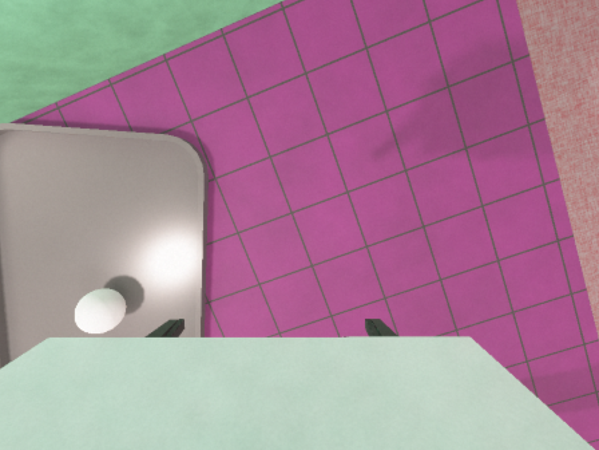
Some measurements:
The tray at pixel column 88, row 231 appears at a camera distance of 11 inches.
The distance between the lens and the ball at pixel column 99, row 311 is 10 inches.
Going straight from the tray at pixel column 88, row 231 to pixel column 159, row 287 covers 4 inches.
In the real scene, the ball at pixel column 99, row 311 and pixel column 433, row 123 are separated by 14 inches, point to point.
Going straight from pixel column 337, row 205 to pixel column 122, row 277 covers 10 inches.
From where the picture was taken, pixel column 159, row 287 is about 12 inches away.
